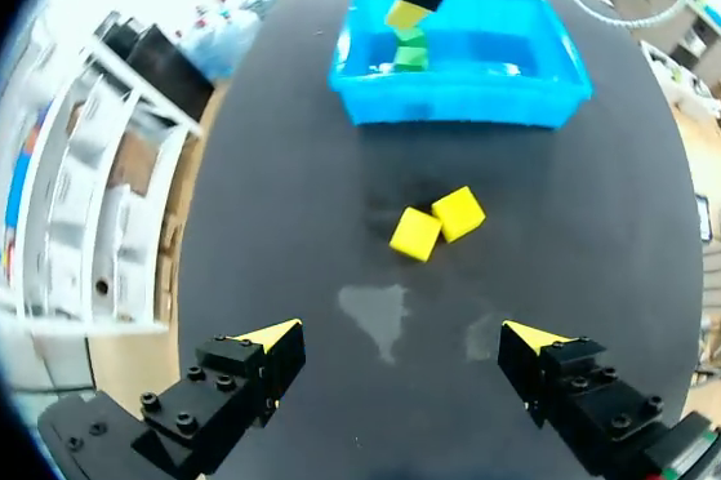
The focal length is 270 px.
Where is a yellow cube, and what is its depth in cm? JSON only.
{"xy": [458, 210], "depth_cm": 20.4}
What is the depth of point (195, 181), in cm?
27.6
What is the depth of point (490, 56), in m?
0.27
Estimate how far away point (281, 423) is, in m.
0.20
